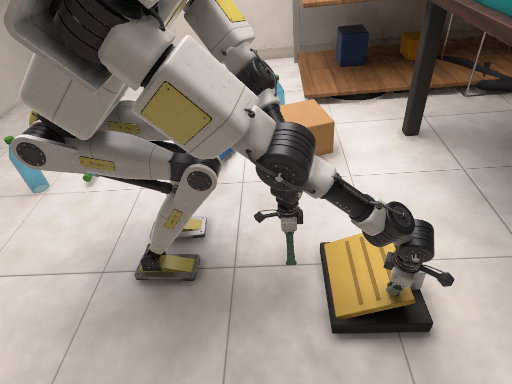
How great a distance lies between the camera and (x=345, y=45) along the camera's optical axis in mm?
2286

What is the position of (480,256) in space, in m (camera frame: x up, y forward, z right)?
(-0.220, 1.158, 0.767)

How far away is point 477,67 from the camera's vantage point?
211.3cm

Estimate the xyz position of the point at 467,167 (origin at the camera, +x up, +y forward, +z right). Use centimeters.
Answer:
(11.1, 153.0, 95.4)

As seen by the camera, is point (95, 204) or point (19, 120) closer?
point (95, 204)

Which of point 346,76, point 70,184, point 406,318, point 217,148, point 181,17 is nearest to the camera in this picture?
point 217,148

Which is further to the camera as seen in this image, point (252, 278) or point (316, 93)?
point (316, 93)

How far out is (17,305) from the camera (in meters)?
1.194

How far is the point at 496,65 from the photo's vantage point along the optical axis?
2152mm

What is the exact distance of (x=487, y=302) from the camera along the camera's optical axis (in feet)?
3.377

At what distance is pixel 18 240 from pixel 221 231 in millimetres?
884

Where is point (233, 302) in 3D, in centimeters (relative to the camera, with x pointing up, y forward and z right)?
(-36.4, 111.7, -7.4)

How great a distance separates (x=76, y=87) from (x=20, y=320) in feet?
2.911

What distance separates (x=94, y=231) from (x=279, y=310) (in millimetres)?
876

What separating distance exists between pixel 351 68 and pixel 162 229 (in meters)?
1.891

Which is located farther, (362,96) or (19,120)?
(19,120)

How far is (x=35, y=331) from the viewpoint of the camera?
1.108 metres

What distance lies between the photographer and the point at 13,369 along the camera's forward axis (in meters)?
1.016

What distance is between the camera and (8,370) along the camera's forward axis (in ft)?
3.332

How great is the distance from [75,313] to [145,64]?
976mm

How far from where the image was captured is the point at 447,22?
105.70 inches

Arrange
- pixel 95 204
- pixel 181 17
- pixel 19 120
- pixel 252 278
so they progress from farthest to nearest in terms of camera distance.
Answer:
pixel 181 17, pixel 19 120, pixel 95 204, pixel 252 278

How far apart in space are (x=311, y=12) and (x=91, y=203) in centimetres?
218.3
